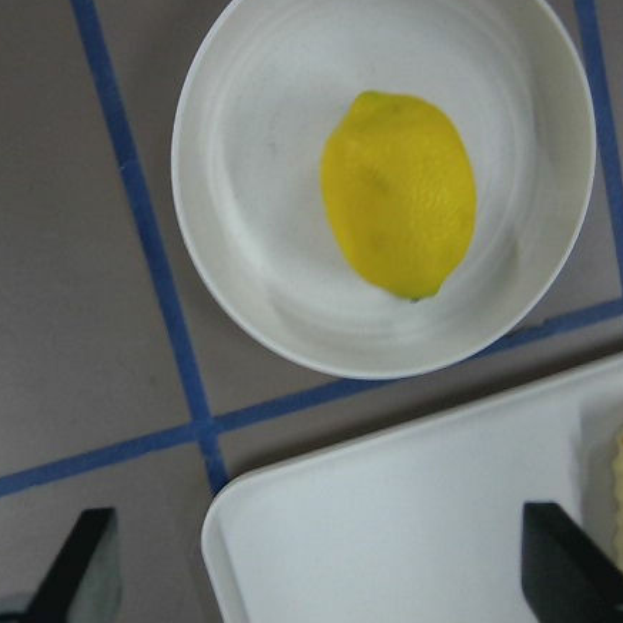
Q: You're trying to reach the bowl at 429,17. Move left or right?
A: right
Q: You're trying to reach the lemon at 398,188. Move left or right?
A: right
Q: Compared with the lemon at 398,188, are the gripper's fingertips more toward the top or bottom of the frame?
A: bottom
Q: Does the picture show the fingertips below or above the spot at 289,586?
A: above
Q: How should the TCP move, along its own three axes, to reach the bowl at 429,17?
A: 6.4 centimeters to the right; 16.3 centimeters up; 16.8 centimeters forward
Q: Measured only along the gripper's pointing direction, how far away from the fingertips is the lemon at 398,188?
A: 11.2 centimeters
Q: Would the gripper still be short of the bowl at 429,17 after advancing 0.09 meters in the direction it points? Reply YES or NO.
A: YES
